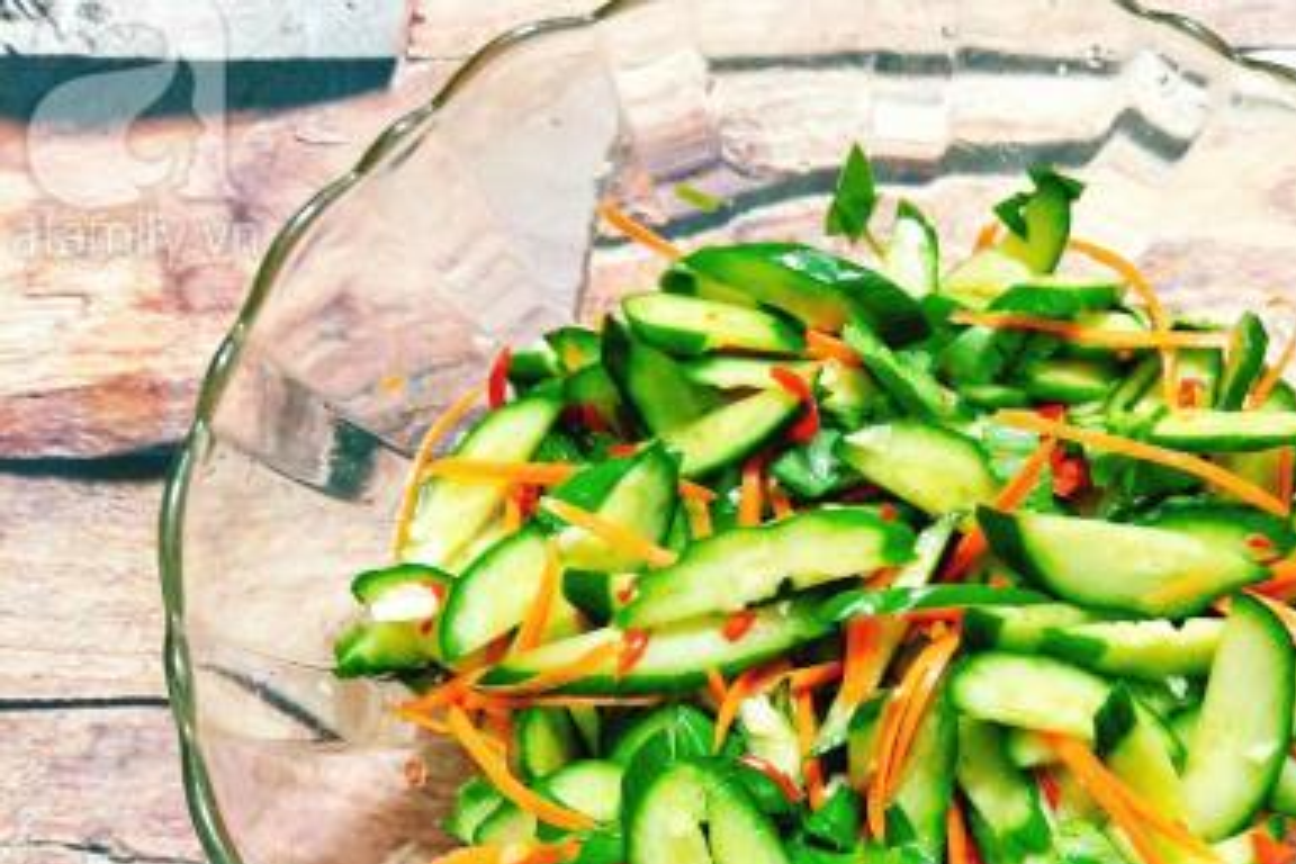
**Depth estimate for the surface at [123, 167], please. Give it in centimetres. Round it.**
66 centimetres

**What's the camera's distance to the cucumber slice at [669, 653]? Give it in centimetres. Round it.**
52 centimetres

**Estimate the distance between the camera and the shredded carrot at [1149, 457]. Give it in centimetres. Round it.**
53 centimetres

**what depth is the surface at [75, 467] at
Give it in centimetres. Round it.**
63 centimetres

**Can you tell how far the surface at [1017, 116] is from the camera? Give it in centimetres. Round it.**
61 centimetres

